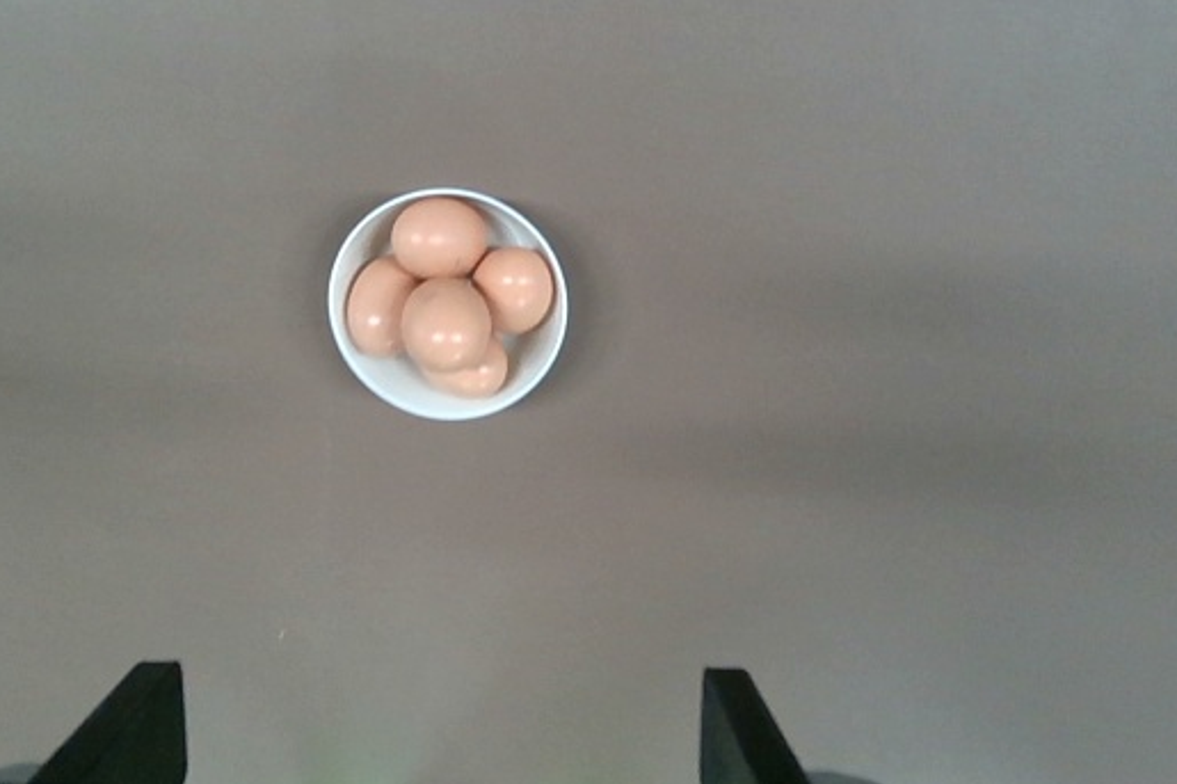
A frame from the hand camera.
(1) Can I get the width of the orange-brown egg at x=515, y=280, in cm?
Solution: 3.2 centimeters
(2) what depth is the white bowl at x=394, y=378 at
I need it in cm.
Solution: 46.0 centimeters
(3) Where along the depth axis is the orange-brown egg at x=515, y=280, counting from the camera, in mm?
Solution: 431 millimeters
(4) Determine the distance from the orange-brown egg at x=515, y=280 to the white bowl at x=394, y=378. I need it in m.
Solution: 0.084 meters
